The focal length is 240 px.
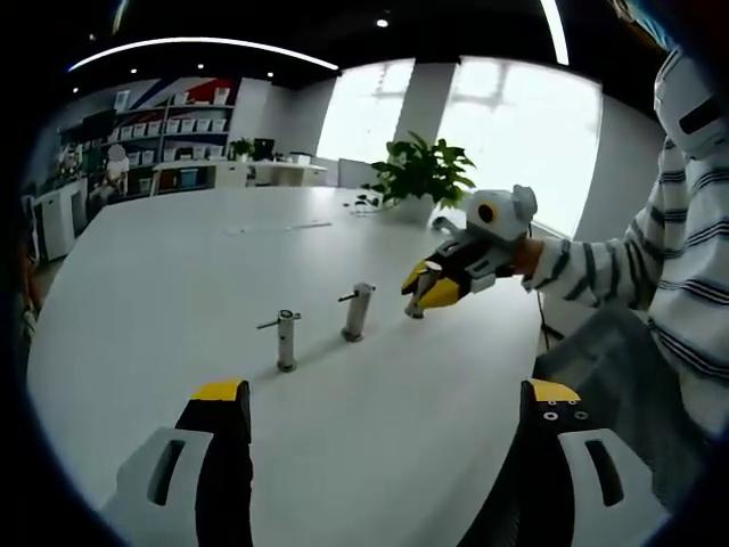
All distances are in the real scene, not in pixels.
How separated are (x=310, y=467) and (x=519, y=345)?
13.46 inches

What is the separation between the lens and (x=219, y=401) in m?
0.07

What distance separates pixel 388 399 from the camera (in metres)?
0.21

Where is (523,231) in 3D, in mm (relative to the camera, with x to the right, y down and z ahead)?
(171, -57, 250)

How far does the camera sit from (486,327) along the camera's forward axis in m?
0.36

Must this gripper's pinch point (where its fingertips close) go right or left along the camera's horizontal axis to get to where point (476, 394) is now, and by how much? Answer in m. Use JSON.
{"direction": "right", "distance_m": 0.102}

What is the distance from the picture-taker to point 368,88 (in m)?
2.99

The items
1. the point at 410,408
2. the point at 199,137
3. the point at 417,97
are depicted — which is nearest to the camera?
the point at 410,408

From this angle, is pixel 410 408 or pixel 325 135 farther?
pixel 325 135

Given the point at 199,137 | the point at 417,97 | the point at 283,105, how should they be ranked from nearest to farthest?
the point at 417,97 → the point at 199,137 → the point at 283,105

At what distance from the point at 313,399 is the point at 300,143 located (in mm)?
5328

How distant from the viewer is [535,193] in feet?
6.37

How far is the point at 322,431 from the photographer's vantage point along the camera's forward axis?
16.0 centimetres

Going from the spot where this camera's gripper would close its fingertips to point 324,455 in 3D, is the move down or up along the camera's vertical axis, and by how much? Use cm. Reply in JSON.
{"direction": "down", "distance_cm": 7.2}

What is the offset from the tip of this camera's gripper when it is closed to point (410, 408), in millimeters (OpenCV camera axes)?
(24, 61, 85)

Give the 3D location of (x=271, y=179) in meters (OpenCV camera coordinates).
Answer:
(-1.947, -1.782, 3.737)

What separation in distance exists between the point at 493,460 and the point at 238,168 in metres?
3.15

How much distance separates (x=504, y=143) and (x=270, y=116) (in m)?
4.97

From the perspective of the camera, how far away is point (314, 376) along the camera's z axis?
0.21 metres

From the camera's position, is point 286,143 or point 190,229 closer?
point 190,229

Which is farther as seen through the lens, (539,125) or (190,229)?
(539,125)

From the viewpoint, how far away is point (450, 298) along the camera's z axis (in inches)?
9.91

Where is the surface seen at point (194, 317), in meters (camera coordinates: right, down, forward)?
(-0.217, 0.044, 0.217)

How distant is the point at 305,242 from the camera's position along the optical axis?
0.49m

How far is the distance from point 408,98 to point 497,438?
3.46 meters

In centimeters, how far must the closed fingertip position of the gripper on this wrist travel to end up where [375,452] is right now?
8.6

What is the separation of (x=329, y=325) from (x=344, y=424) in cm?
13.1
